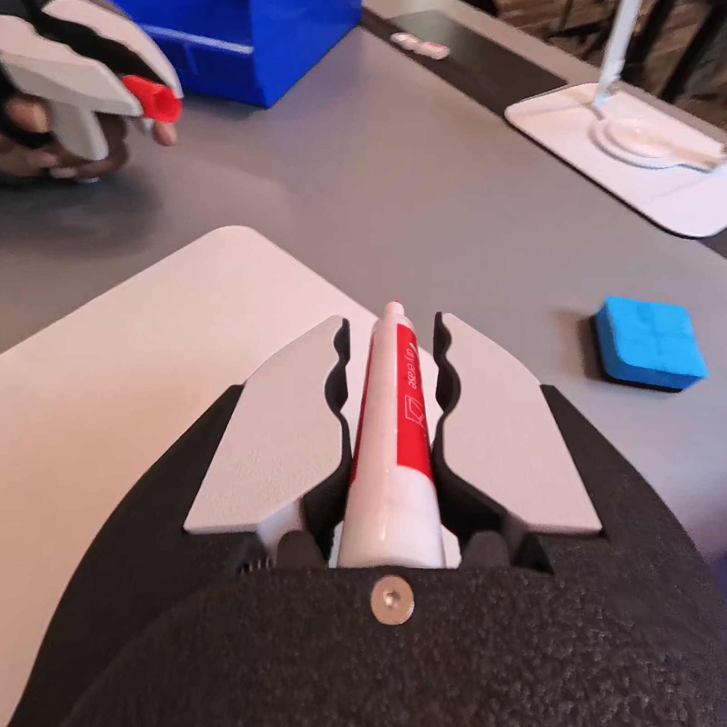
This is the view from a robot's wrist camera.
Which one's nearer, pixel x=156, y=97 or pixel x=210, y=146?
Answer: Comparing how far pixel x=156, y=97 and pixel x=210, y=146 are from the camera, the nearer is pixel x=156, y=97.
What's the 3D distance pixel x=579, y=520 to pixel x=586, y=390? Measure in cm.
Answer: The 3D distance between pixel x=579, y=520 and pixel x=586, y=390 comes to 16.8 centimetres.
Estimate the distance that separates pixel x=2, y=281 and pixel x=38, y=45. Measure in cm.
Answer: The distance of pixel x=2, y=281 from pixel x=38, y=45 is about 13.6 centimetres.
